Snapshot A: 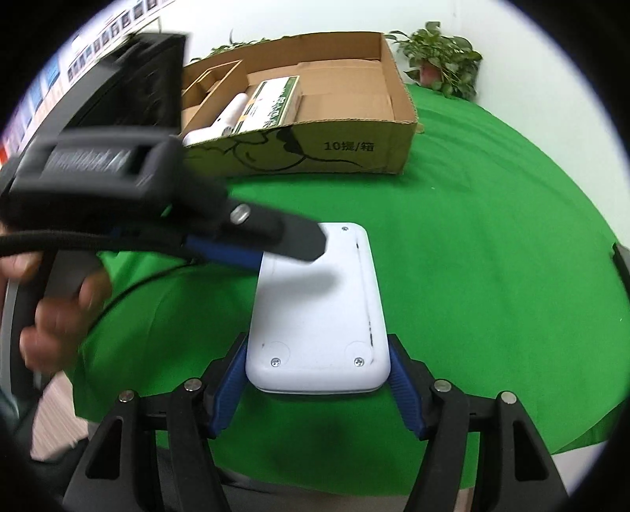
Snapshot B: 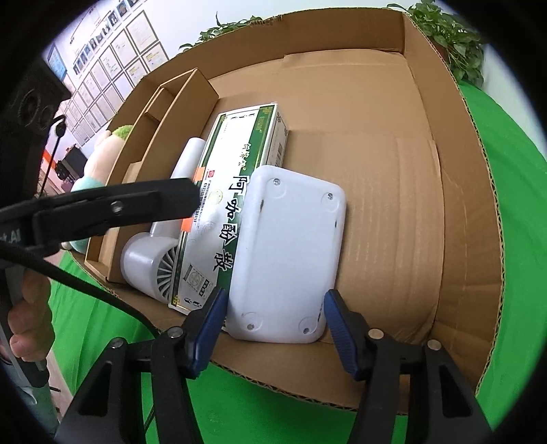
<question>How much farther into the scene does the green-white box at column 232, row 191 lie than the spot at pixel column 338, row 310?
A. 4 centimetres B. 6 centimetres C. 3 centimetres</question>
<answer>A. 4 centimetres</answer>
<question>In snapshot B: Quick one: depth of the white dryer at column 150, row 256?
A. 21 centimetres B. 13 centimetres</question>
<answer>B. 13 centimetres</answer>
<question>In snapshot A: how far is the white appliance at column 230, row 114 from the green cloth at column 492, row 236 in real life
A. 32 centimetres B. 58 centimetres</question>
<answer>A. 32 centimetres</answer>
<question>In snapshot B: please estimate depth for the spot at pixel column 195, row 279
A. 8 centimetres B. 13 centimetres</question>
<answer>B. 13 centimetres</answer>
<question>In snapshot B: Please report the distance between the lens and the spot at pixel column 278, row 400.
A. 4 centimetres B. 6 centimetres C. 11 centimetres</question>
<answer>C. 11 centimetres</answer>
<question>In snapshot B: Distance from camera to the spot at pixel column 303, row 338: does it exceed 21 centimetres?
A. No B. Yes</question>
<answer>A. No</answer>
